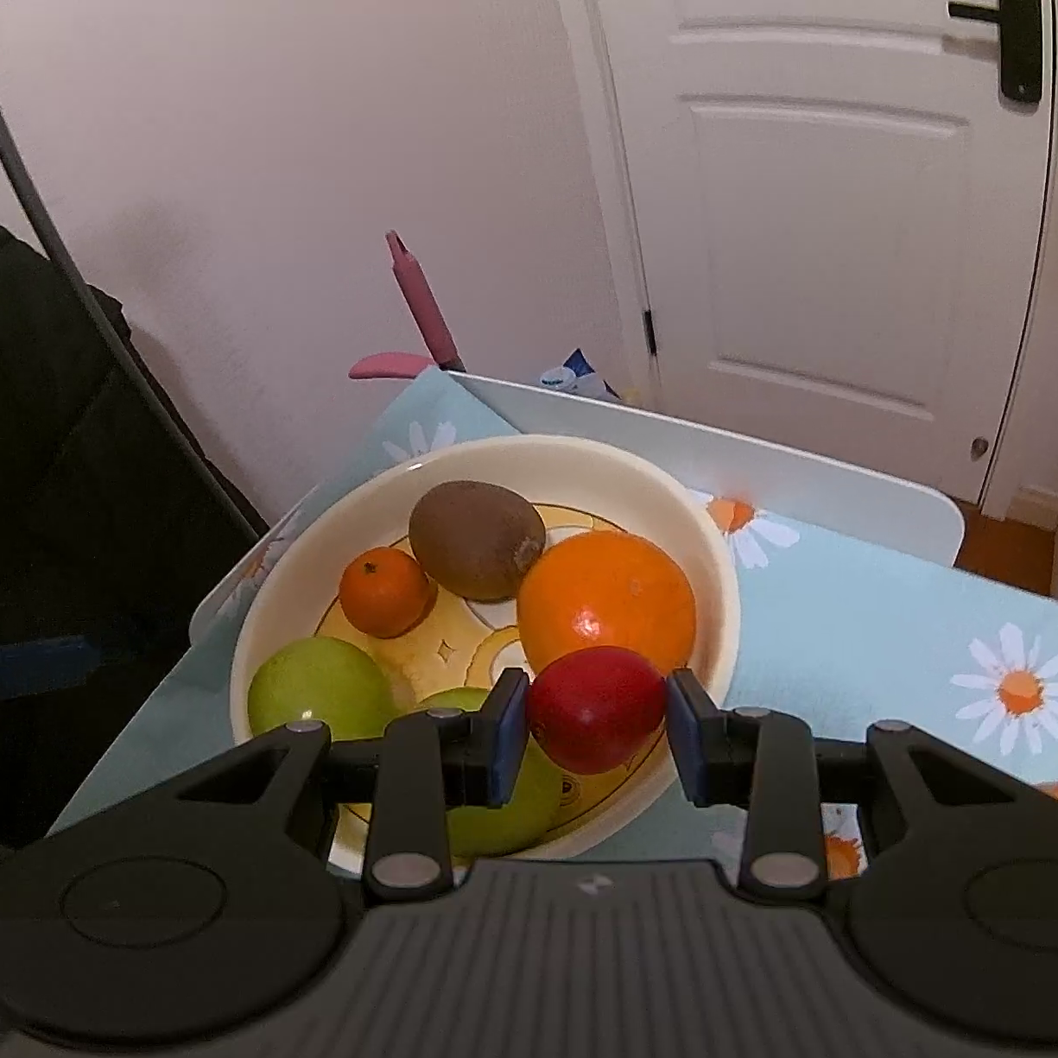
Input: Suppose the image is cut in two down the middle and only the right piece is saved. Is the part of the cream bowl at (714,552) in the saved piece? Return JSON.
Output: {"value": "yes"}
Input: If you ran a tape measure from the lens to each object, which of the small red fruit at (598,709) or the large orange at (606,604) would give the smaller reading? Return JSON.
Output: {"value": "the small red fruit"}
